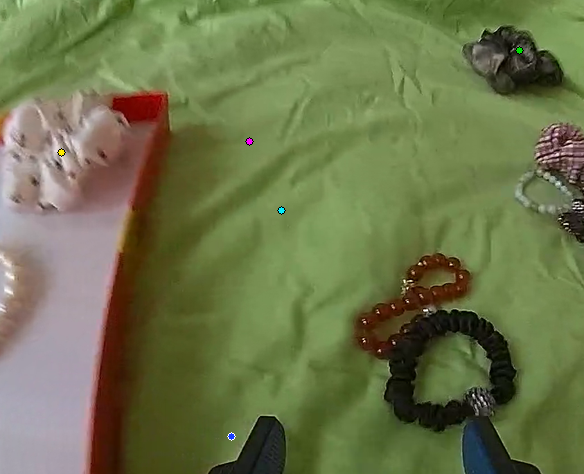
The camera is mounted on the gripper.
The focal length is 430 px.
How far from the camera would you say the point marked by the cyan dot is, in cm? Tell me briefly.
About 21.4cm.
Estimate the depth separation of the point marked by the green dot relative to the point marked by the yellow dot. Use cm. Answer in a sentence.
It's 14.6cm farther away.
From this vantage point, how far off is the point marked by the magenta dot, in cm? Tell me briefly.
Somewhere near 26.0cm.
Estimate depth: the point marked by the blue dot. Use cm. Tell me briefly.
Approximately 13.6cm.
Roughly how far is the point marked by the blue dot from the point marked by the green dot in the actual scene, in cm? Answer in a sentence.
My estimate is 40.7cm.
